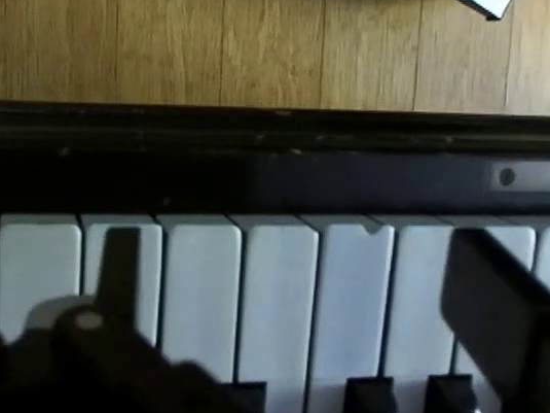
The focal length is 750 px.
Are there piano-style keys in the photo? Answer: Yes, there is a row of piano-style keys in view.
Determine whether the spot at <85, 124> or the spot at <101, 4> is closer to the camera. Answer: spot at <85, 124>
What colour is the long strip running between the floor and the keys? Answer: Black or very dark
For my depth test, please say which of the spot at <114, 37> and the spot at <358, 113> is the farther object. Answer: spot at <114, 37>
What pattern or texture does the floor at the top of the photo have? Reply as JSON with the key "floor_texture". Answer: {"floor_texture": "wood grain planks"}
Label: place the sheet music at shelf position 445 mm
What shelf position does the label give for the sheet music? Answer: The label gives a shelf position of 445 mm.
nearer the camera? the spot at <318, 55> or the white keys located at <276, 284> Answer: white keys located at <276, 284>
In this picture, how far from the camera is the spot at <149, 301> (inches)? A rough figure will do. Just the number. Answer: 8
